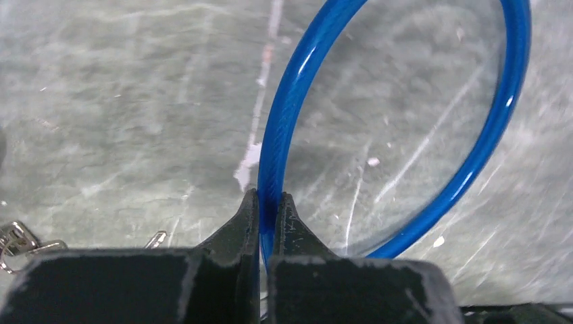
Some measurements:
Point (74, 165) has a depth from the camera of 0.15 m.
The scene depth at point (31, 100) is 0.14 m.
The camera sees point (539, 109) at a depth of 0.22 m.
Point (249, 119) lies at roughly 0.17 m from the camera.
Comparing point (503, 53) and point (144, 47), the more distant object is point (503, 53).
